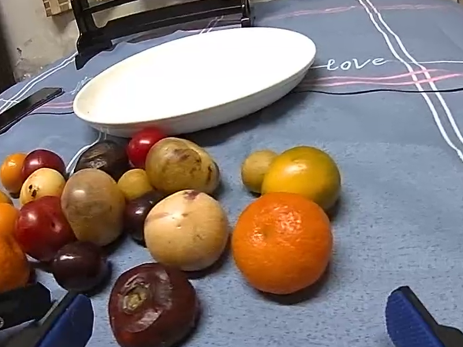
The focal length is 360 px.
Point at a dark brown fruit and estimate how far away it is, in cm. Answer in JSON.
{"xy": [105, 156], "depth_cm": 24.7}
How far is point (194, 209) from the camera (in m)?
0.16
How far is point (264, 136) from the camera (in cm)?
26.0
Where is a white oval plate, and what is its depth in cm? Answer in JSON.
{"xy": [191, 83], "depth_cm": 37.6}
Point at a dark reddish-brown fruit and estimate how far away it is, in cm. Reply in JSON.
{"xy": [153, 307], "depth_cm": 13.4}
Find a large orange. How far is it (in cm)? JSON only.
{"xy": [281, 237], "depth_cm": 13.8}
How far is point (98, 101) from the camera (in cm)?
36.5
